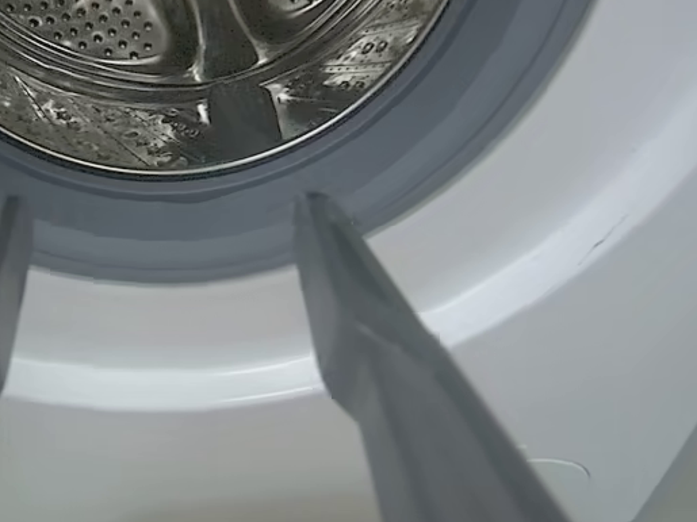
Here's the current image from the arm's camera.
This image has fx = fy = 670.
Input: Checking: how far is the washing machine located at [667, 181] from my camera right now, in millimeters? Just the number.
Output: 343
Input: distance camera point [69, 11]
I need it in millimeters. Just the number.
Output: 596
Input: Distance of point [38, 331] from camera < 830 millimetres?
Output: yep
